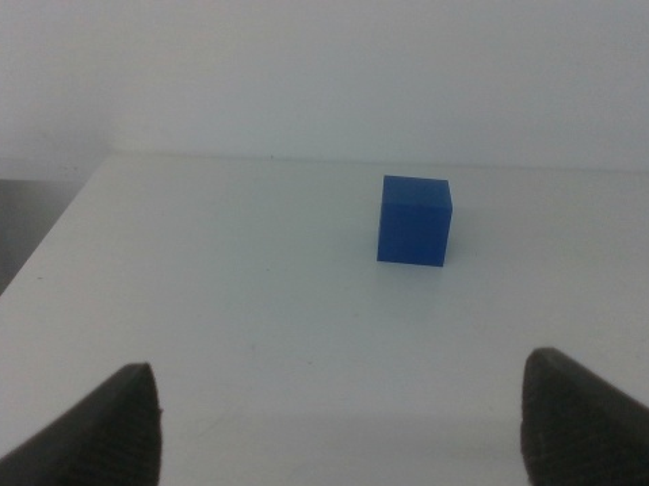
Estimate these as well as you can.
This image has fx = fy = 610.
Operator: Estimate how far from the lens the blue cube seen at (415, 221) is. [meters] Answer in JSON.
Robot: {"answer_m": 0.44}
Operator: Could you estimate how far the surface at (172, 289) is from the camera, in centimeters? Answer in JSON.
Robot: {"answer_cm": 44}
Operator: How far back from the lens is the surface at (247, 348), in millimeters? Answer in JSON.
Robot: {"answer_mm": 380}
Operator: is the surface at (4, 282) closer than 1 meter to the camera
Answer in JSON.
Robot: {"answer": true}
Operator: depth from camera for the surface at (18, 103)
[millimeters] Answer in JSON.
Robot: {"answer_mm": 622}
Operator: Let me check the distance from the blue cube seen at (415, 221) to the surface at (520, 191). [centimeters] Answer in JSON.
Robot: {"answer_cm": 19}
